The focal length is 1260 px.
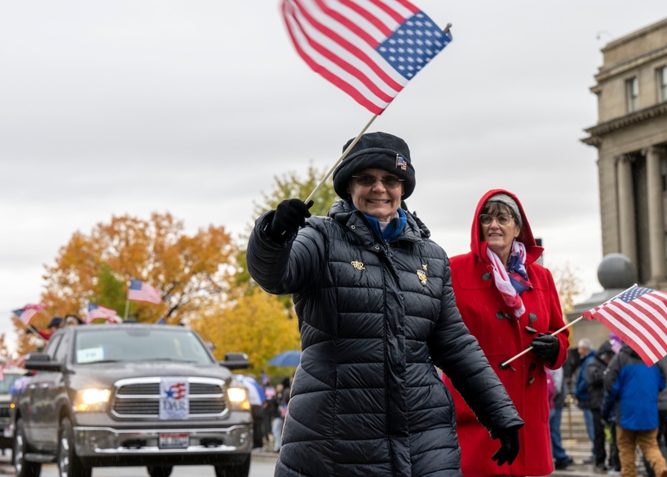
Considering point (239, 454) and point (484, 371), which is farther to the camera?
point (239, 454)

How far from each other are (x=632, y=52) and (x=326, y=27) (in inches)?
2696

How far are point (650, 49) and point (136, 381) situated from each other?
59.8 m

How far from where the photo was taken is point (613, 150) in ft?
242

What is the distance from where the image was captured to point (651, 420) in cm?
1274

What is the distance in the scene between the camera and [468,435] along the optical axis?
6236 mm

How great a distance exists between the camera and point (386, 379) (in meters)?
4.81

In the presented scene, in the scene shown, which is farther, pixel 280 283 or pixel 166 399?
pixel 166 399

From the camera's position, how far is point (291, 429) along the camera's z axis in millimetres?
4903

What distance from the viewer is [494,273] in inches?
260

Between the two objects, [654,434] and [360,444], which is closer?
[360,444]

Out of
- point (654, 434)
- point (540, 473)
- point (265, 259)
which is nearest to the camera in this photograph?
point (265, 259)

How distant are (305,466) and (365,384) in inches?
15.1

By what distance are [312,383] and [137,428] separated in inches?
366

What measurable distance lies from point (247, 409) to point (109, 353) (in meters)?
1.82

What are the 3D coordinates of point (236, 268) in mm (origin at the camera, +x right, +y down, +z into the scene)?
(-5331, 1618, 68906)

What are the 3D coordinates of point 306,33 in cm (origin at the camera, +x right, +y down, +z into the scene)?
(-11, -87, 538)

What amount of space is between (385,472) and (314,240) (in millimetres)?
923

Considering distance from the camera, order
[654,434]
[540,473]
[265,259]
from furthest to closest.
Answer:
[654,434] → [540,473] → [265,259]

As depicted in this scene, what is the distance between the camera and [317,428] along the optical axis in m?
4.79

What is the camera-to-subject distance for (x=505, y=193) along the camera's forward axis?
6.78 m

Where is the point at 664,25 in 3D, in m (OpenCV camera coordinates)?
(17.86, -11.50, 68.49)

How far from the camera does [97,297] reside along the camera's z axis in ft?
198
